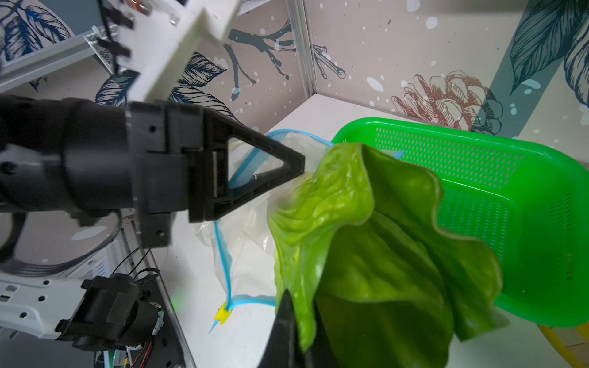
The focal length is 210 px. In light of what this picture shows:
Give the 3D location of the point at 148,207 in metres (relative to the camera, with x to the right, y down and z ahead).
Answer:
(-0.068, 0.011, 0.095)

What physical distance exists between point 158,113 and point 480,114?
0.67 meters

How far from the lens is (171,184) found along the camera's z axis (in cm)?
9.6

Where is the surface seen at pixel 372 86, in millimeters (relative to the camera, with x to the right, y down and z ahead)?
(250, -288, 667)

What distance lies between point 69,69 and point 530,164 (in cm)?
85.8

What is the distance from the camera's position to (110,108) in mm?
116

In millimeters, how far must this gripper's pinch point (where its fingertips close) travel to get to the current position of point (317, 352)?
34

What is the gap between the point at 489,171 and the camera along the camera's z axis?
38.1cm

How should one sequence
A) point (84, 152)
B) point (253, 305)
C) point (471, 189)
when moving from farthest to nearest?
point (471, 189)
point (253, 305)
point (84, 152)

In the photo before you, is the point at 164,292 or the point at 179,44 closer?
the point at 179,44

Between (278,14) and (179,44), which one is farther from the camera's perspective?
(278,14)

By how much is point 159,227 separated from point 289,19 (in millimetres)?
782

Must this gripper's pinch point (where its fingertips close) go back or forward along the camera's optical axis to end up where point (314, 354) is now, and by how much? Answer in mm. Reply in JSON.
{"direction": "back", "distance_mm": 35}

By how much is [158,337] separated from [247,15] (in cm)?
75.1

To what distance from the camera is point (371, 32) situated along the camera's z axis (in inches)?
22.77

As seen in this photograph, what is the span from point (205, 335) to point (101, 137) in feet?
1.27

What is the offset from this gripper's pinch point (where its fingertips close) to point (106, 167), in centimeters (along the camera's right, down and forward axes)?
(-9.6, -5.7, 0.9)

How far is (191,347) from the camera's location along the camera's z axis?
0.36m

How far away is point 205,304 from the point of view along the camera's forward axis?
0.40m

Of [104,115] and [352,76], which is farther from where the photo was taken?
[352,76]

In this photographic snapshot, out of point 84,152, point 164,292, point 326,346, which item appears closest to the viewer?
point 326,346

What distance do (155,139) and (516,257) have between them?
0.48 m

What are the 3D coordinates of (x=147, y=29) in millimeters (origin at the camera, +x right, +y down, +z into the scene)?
(-79, -76, 110)

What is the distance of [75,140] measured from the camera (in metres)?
0.10

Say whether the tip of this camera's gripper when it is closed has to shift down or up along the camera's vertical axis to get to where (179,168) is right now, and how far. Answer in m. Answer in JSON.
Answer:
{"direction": "up", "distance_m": 0.056}

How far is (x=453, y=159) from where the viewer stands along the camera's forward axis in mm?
408

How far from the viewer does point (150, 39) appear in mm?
110
